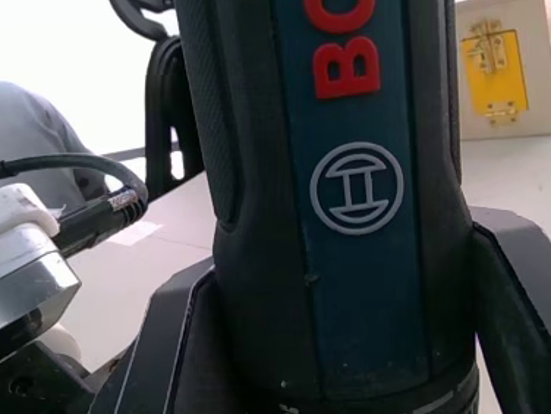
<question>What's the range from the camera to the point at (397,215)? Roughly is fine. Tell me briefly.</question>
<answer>Along the camera's viewing axis, the point at (397,215) is 3 in out.</answer>
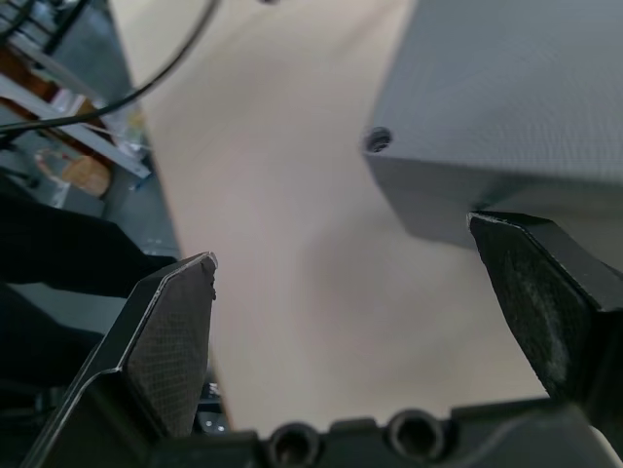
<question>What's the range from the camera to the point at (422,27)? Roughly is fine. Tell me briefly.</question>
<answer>Along the camera's viewing axis, the point at (422,27) is 4 in out.</answer>
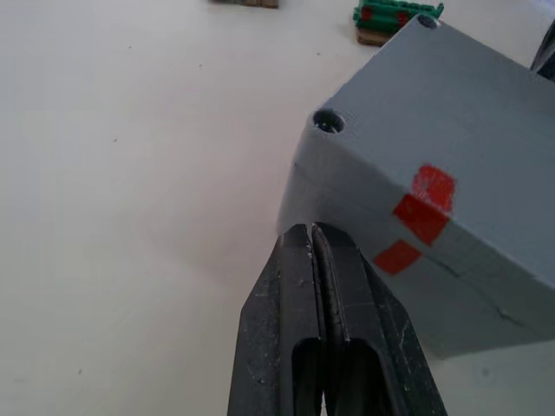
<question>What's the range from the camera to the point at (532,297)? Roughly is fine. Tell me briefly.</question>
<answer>Along the camera's viewing axis, the point at (532,297) is 3 in out.</answer>
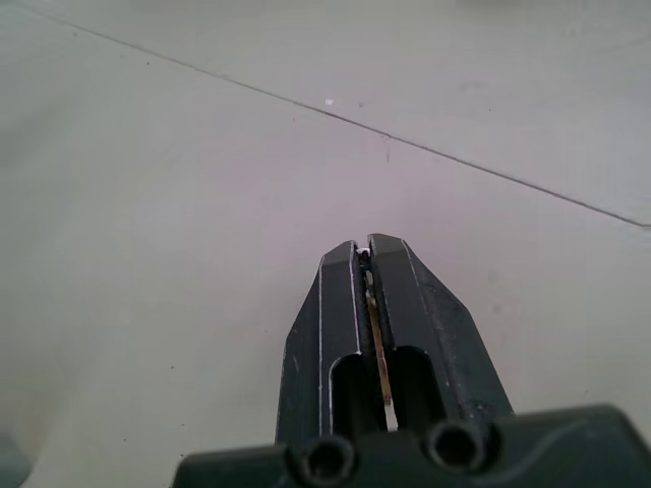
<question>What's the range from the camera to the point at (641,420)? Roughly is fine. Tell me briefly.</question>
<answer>Along the camera's viewing axis, the point at (641,420) is 4 in out.</answer>
